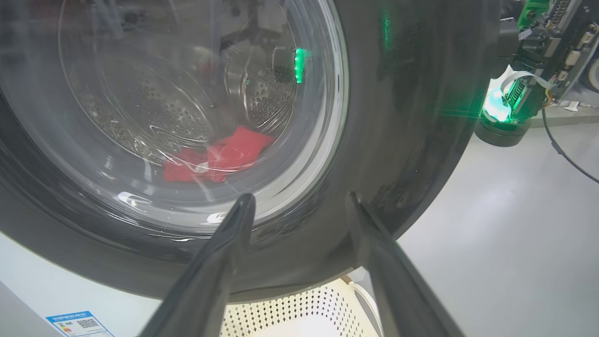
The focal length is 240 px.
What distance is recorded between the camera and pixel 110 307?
362mm

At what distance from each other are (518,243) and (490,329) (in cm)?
31.4

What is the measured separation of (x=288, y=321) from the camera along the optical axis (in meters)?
0.47

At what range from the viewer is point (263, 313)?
441 millimetres

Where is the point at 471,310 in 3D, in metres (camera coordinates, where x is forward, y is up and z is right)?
(0.498, -0.310, 0.375)

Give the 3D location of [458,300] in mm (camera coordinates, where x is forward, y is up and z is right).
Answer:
(517, -297, 358)

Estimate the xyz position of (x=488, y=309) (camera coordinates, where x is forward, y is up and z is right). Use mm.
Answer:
(499, -312, 415)

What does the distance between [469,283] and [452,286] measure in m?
0.04

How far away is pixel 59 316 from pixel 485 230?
39.24 inches

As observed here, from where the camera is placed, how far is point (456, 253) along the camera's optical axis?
2.047 ft

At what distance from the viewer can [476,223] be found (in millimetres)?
712

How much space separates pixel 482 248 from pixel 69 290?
0.90 meters

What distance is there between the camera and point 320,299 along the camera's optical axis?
1.502 feet

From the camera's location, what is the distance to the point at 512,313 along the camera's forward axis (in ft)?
1.60

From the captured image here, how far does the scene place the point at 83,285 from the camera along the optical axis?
32.4 cm

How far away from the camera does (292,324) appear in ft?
1.53

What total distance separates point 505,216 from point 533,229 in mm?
78
